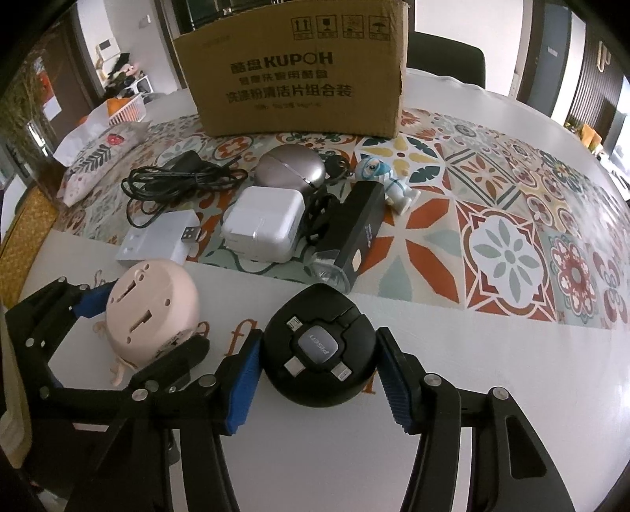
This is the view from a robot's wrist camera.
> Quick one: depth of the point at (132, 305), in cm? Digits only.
10.9
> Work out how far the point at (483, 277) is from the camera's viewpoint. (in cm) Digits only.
13.6
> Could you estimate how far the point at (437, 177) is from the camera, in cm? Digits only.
18.6
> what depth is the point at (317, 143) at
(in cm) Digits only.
22.3
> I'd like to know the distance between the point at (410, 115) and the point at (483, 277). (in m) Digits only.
0.235
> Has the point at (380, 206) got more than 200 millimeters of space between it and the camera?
no
